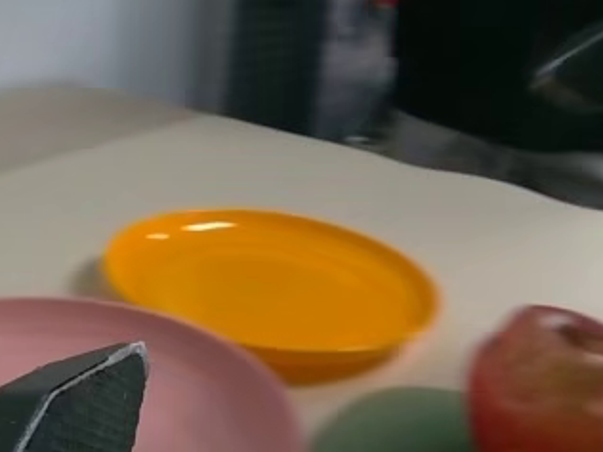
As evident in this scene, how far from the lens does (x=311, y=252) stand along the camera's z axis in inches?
20.23

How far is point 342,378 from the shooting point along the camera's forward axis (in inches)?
14.69

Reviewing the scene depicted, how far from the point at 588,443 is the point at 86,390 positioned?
0.243m

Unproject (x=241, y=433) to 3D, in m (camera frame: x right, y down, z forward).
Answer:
(-0.025, 0.086, 0.304)

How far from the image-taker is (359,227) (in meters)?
0.608

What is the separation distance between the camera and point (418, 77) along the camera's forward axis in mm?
910

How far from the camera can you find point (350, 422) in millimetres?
334

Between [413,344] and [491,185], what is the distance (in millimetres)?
495

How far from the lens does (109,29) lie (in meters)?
1.001

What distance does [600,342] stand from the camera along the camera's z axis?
11.54 inches

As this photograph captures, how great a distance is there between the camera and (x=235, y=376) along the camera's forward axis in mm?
331

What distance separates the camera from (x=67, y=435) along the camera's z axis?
76 mm

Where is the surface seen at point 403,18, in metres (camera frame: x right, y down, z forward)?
(0.123, -0.247, 0.923)

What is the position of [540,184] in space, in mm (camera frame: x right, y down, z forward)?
(281, -49, 879)
